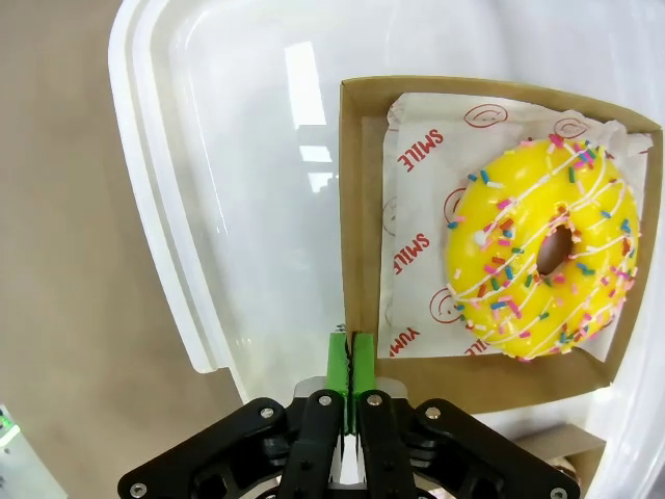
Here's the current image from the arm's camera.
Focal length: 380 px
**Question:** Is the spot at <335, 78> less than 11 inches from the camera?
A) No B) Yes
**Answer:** B

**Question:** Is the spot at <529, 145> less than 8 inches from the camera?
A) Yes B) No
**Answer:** A

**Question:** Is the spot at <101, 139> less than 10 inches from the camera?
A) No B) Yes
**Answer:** B

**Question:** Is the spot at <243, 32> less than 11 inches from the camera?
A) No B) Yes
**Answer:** B

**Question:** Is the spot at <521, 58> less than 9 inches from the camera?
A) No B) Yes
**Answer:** B

